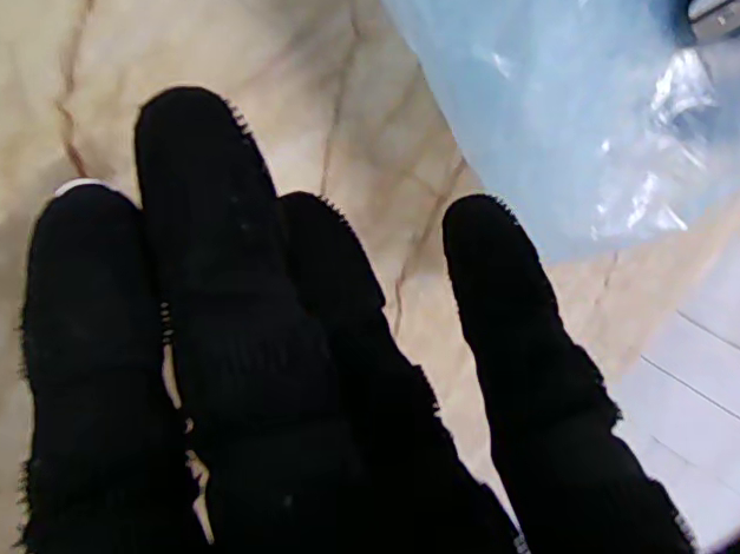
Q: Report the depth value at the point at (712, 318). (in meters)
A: 0.493 meters
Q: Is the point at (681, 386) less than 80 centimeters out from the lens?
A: Yes
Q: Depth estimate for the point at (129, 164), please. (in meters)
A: 0.140 meters
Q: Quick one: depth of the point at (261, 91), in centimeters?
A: 15.1 centimeters
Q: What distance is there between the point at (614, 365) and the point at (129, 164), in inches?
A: 15.6 inches
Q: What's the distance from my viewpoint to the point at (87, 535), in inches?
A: 3.3 inches
